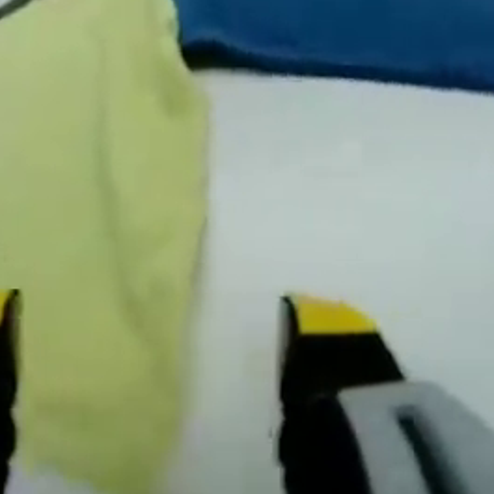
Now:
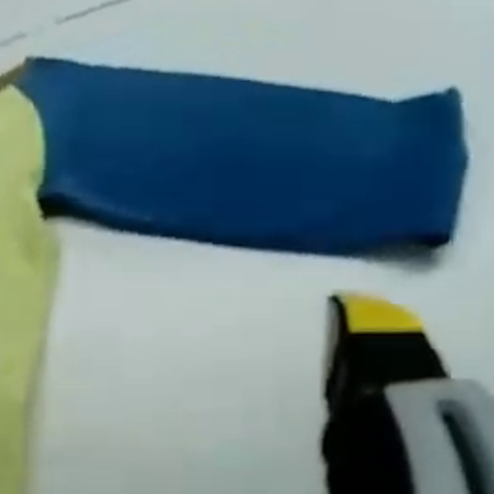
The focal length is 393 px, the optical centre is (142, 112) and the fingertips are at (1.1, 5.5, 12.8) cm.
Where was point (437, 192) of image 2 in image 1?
out of view
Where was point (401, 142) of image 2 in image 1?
out of view
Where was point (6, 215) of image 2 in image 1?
[135, 78]
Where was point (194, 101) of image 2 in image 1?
out of view
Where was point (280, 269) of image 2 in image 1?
[440, 107]
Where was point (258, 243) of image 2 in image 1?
[414, 81]
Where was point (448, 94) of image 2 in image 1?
out of view
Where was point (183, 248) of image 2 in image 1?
[339, 88]
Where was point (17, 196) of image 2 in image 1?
[150, 54]
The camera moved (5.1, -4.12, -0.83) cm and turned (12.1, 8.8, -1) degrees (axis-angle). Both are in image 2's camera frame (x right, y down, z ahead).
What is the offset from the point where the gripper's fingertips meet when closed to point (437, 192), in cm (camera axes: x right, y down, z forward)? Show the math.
Same point in image 1: out of view, so can't triangulate
Estimated depth ≈ 14.2 cm
Right of the camera ≈ 13.7 cm
Down from the camera ≈ 3.7 cm
Offset = (right, down, depth) − fingertips = (13.7, 3.7, 14.2) − (1.1, 5.5, 12.8) = (12.6, -1.8, 1.4) cm
Would the fingertips close on that exact spot? no
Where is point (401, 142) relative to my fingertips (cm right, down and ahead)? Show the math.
Same point in image 1: out of view, so can't triangulate
Estimated depth ≈ 17.2 cm
Right of the camera ≈ 13.5 cm
Down from the camera ≈ 1.6 cm
Offset = (right, down, depth) − fingertips = (13.5, 1.6, 17.2) − (1.1, 5.5, 12.8) = (12.4, -3.9, 4.4) cm
Would the fingertips close on that exact spot? no
